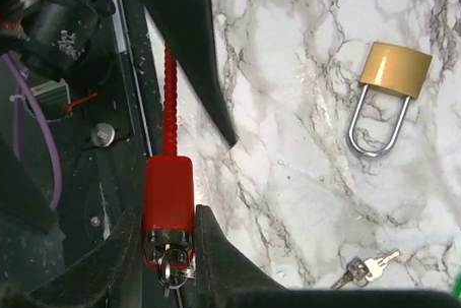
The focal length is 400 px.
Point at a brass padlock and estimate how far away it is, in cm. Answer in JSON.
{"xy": [395, 68], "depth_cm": 38.8}
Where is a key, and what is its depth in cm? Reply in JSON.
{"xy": [375, 265], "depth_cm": 37.7}
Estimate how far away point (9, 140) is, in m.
0.511
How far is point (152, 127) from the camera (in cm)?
47.8
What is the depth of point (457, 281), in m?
0.358
